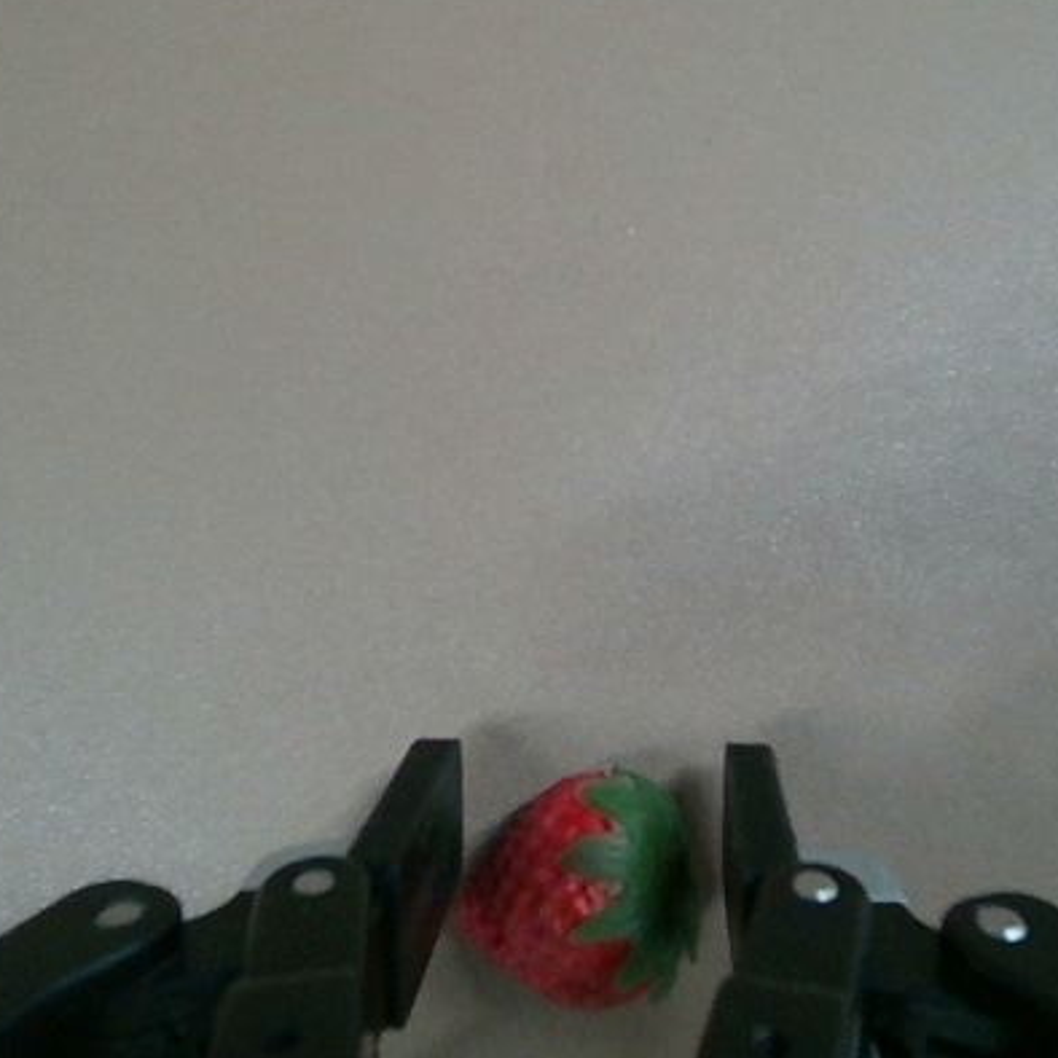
Prompt: Planning a pinch grasp: is the strawberry narrower than the 1 cm finger gap? Write 1 for yes and 0 for no.
Response: 0

Prompt: The strawberry — depth in centimetres? Roughly is fine.
Response: Measured from the camera, the strawberry is 14 cm away.

